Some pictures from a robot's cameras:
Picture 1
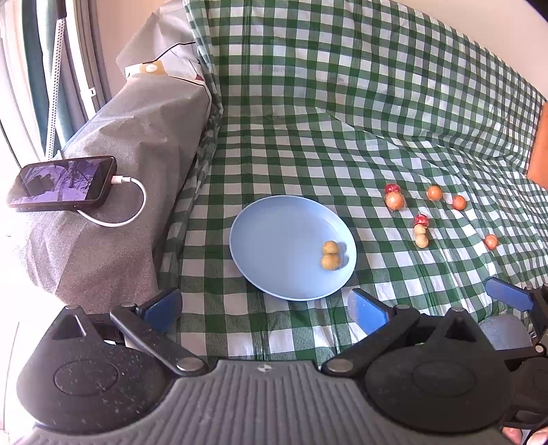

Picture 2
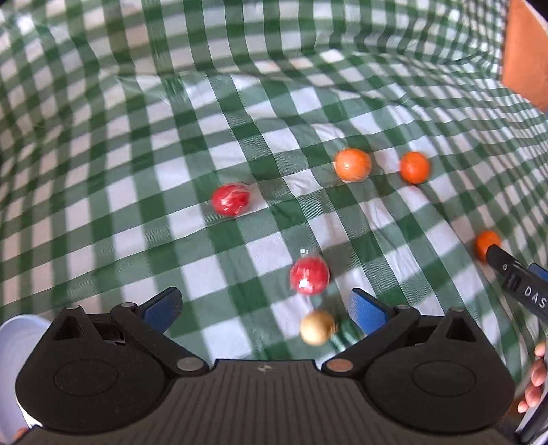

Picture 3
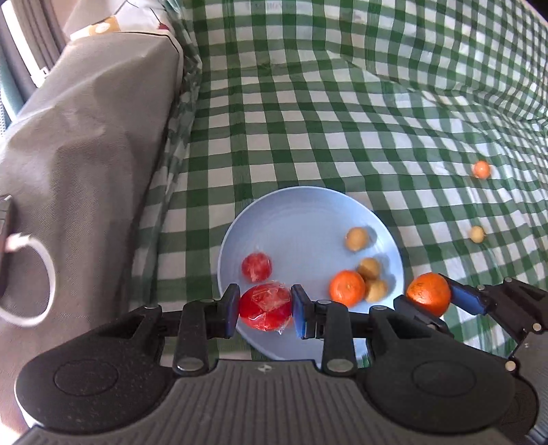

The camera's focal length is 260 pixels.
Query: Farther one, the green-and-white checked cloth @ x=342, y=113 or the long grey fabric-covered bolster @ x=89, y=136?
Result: Farther: the green-and-white checked cloth
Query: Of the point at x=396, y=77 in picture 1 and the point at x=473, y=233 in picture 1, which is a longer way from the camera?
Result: The more distant is the point at x=396, y=77 in picture 1.
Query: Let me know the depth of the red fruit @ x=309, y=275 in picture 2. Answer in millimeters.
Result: Roughly 188 millimeters.
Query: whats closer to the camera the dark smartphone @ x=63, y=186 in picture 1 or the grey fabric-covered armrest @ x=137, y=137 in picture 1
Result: The dark smartphone is in front.
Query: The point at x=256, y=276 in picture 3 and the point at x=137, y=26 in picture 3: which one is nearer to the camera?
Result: That's the point at x=256, y=276 in picture 3.
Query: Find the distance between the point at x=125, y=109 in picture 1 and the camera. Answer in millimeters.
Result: Around 342 millimeters.
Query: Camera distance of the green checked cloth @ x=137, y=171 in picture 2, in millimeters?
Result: Depth: 245 millimeters.
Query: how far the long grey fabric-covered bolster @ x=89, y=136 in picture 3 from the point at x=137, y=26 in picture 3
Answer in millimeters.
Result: Around 277 millimeters.
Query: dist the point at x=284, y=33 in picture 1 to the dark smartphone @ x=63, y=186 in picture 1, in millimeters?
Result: About 613 millimeters, straight-line.
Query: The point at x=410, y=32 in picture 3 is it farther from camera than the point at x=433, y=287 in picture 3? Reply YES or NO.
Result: YES
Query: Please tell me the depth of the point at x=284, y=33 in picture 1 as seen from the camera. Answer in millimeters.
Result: Roughly 519 millimeters from the viewpoint.
